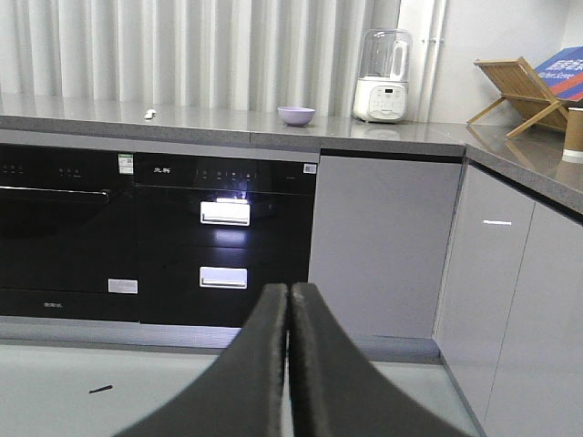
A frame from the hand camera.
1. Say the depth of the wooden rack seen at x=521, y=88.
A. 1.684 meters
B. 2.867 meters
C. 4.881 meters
A.
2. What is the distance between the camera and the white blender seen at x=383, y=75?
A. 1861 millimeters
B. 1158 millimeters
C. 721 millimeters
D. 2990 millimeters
A.
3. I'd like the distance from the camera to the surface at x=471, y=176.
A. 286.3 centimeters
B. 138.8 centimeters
B.
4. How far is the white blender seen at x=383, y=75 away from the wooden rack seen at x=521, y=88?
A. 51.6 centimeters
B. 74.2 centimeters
A.
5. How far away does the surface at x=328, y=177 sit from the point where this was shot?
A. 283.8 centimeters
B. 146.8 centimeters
B.
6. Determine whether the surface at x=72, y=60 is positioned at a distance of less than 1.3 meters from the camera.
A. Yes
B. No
B.
